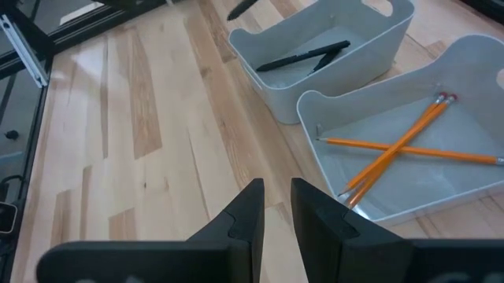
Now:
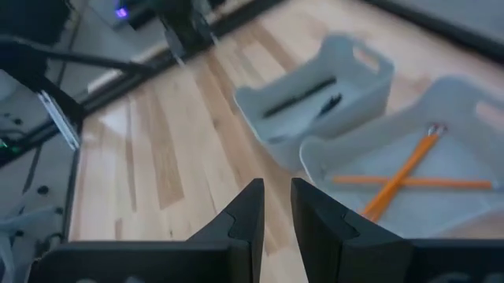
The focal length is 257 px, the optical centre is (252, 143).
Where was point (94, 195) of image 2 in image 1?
[61, 138]
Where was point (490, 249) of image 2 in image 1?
on the gripper
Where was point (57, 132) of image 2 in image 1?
[23, 65]
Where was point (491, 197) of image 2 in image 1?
[492, 173]
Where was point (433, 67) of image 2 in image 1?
[450, 31]
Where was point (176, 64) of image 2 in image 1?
[165, 3]
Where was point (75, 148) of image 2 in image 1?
[42, 85]
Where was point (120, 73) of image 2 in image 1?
[98, 6]
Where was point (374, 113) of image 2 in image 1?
[380, 75]
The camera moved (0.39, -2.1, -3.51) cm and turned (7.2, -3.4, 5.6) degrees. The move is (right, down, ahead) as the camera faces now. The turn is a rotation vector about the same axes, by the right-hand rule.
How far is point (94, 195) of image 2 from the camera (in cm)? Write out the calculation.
Same point in image 1: (61, 138)
Lens distortion: small
Without the rotation = (61, 138) rotated by (-7.2, 3.4, -5.6) degrees = (84, 187)
Disparity in x = 84 − 94 = -10 px
Pixels from centre = 84 − 252 = -168 px
Depth = (focal length × move right − pixels from centre × move ahead) ÷ disparity = (257 × 0.39 − (-168) × (-3.51)) ÷ (-10) = (100.23 − 589.68) ÷ (-10) = -489.45 ÷ (-10) = 48.9 cm
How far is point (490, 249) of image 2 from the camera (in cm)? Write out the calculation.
Same point in image 1: it moves with the camera, so can't triangulate
Estimated depth ≈ 3.5 cm
